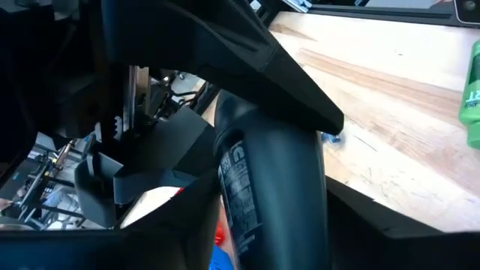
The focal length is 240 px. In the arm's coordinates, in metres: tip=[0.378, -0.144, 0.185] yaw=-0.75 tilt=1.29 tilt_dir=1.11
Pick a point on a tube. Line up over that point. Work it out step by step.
Tube: at (267, 180)
Where the gripper would land: (264, 180)
Offset right in the picture ≈ 0.020 m
Offset up in the picture ≈ -0.025 m
Picture right, in the arm's axes = (cos(yaw), sin(yaw)) = (cos(-0.75), sin(-0.75)) = (0.732, -0.682)
Picture up, in the arm's axes = (-sin(yaw), cos(yaw)) = (0.682, 0.732)
Move = offset right × picture right + offset up × picture up = 0.020 × (0.732, -0.682) + (-0.025) × (0.682, 0.732) = (-0.002, -0.032) m
New position = tip + move = (0.378, -0.144) + (-0.002, -0.032) = (0.376, -0.176) m
Length of the move = √((-0.002)² + (-0.032)²) = 0.032 m
Lined up to begin with (within 0.02 m)? 0.032 ≥ 0.02, so no
